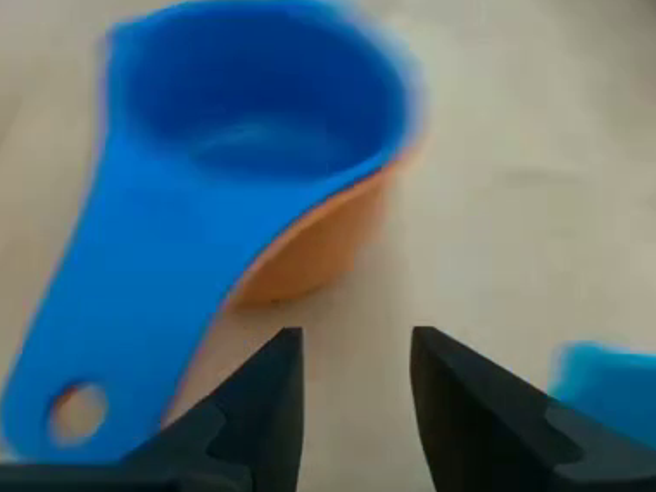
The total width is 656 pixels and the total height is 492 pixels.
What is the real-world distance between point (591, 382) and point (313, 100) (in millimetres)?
111

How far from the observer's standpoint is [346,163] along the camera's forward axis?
17.6cm

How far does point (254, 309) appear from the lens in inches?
6.51

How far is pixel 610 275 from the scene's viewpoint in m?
0.198

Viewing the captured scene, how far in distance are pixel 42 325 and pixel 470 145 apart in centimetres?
17.8

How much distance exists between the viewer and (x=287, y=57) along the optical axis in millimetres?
171

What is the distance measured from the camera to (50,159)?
187 millimetres

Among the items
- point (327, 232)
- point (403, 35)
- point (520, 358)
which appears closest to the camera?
point (327, 232)

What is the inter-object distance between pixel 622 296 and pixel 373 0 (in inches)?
7.30

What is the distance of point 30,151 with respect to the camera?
0.189 metres

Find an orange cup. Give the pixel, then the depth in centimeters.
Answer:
(316,242), 15.2 centimeters

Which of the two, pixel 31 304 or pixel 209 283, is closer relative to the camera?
pixel 209 283

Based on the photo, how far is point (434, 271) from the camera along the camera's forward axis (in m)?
0.185

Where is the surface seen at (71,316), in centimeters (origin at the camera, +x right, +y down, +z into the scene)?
(-4.7, 1.3, 9.9)

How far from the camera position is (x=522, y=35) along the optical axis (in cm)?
28.8

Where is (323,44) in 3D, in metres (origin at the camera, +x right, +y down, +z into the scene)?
(-0.001, -0.059, 0.165)

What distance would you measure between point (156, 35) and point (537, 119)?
0.548 ft

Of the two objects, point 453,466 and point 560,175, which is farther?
point 560,175
